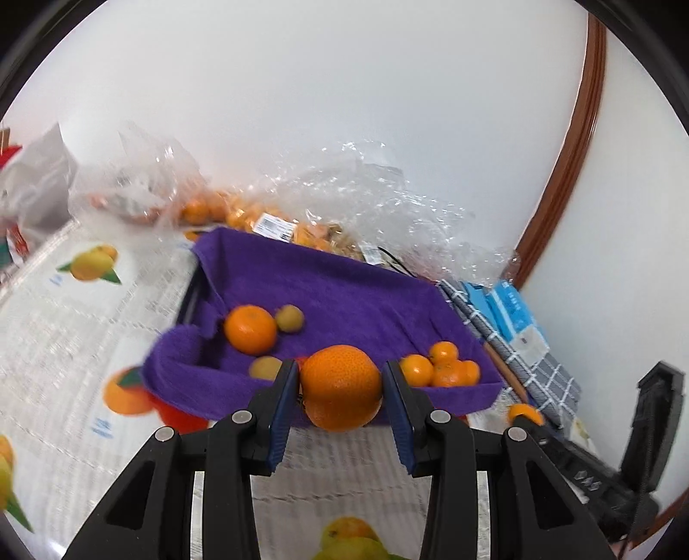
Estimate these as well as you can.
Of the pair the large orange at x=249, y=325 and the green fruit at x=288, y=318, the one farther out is the green fruit.
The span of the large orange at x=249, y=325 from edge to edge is 1.7 inches.
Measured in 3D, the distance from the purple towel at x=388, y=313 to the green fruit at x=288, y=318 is 6.1 inches.
